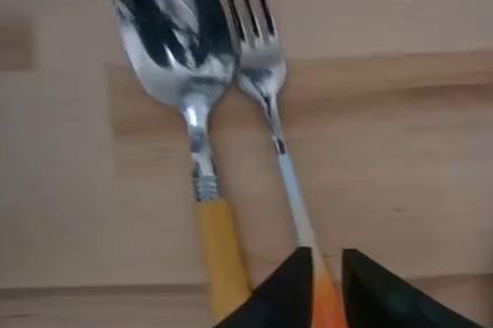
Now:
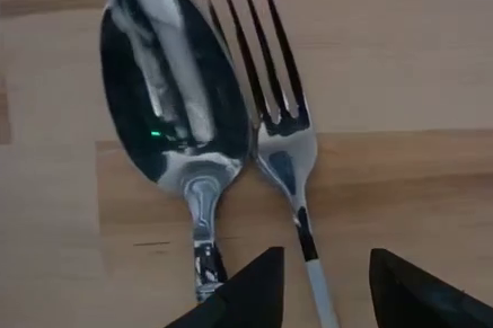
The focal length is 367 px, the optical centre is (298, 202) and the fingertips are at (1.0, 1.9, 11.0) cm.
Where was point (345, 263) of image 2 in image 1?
[311, 161]
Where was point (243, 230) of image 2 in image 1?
[229, 136]
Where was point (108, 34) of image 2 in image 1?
out of view
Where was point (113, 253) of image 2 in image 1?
[124, 158]
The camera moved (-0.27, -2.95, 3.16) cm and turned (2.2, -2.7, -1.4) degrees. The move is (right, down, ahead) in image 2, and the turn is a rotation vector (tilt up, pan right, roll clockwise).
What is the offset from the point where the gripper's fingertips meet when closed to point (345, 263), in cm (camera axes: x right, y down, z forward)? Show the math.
Same point in image 1: (311, 161)
Lens distortion: small
Corrected for the turn = (311, 161) rotated by (-2.2, 2.7, 1.4) degrees = (329, 176)
Disparity in y = 176 - 263 = -87 px
Pixels from centre = 176 - 202 = -26 px
Depth = (focal length · move down - pixels from centre · move ahead) / disparity = (367 · (-2.95) - (-26) · 3.16) / (-87) = (-1082.65 - (-82.16)) / (-87) = -1000.49 / (-87) = 11.5 cm
Right of the camera = (x - centre x) · depth / focal length = (345 - 298) · 11.5 / 367 = 1.5 cm
Down from the camera = (y - centre y) · depth / focal length = (263 - 202) · 11.5 / 367 = 1.9 cm
Offset = (right, down, depth) - fingertips = (1.5, 1.9, 11.5) - (1.0, 1.9, 11.0) = (0.5, 0.0, 0.5) cm
Between the fingers? maybe
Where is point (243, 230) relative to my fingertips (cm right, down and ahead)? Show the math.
Same point in image 1: (229, 136)
Lens distortion: small
Corrected for the turn = (229, 136) rotated by (-2.2, 2.7, 1.4) degrees = (249, 149)
Disparity in y = 149 - 230 = -81 px
Pixels from centre = 149 - 202 = -53 px
Depth = (focal length · move down - pixels from centre · move ahead) / disparity = (367 · (-2.95) - (-53) · 3.16) / (-81) = (-1082.65 - (-167.48)) / (-81) = -915.17 / (-81) = 11.3 cm
Right of the camera = (x - centre x) · depth / focal length = (243 - 298) · 11.3 / 367 = -1.7 cm
Down from the camera = (y - centre y) · depth / focal length = (230 - 202) · 11.3 / 367 = 0.9 cm
Offset = (right, down, depth) - fingertips = (-1.7, 0.9, 11.3) - (1.0, 1.9, 11.0) = (-2.7, -1.0, 0.3) cm
Between the fingers? maybe
